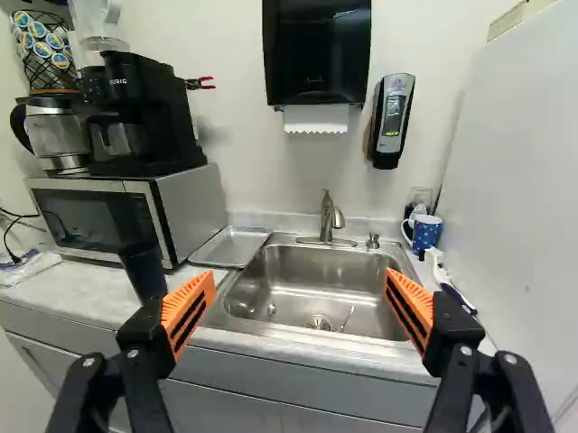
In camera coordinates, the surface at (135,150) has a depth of 71.9 centimetres.
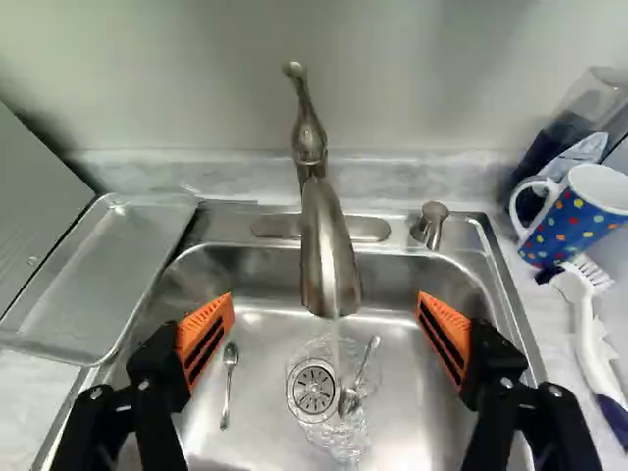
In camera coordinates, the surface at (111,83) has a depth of 36.4 centimetres.
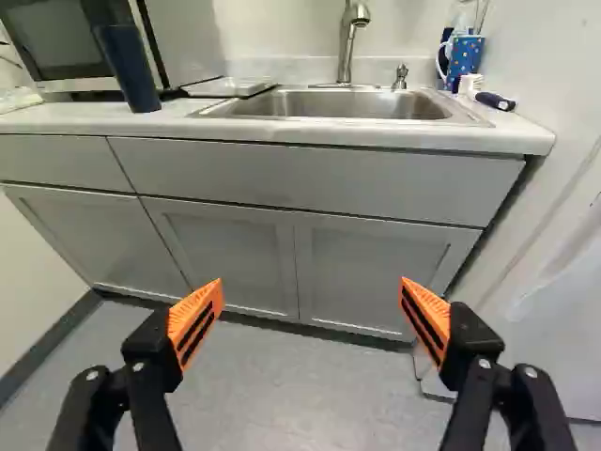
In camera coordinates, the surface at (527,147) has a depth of 38.7 centimetres.
